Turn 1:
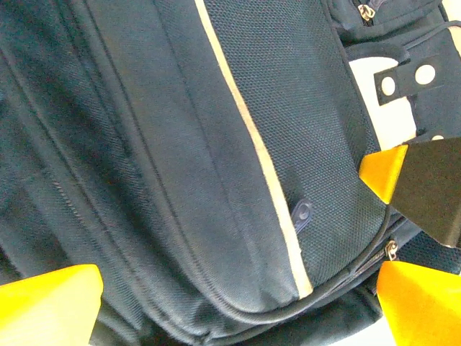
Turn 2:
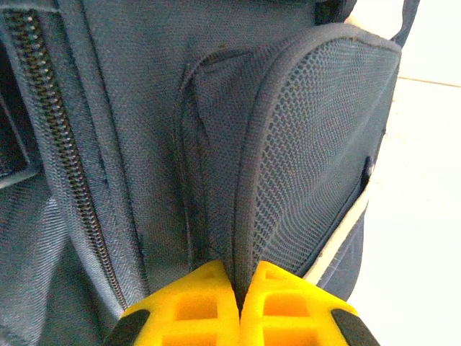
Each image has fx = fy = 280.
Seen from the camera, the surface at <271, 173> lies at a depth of 8.4 cm.
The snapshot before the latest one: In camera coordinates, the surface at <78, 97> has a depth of 11.3 cm.
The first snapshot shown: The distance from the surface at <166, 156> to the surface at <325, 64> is 11.0 cm.
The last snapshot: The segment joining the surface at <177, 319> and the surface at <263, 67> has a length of 6.8 cm.
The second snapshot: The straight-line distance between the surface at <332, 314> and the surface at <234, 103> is 5.9 cm.
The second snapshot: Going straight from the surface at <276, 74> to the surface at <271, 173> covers 2.8 cm.
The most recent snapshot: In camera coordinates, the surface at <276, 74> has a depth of 7.6 cm.
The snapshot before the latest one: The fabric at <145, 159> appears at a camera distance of 11.0 cm.
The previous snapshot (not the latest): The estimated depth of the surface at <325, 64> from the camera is 16.2 cm.
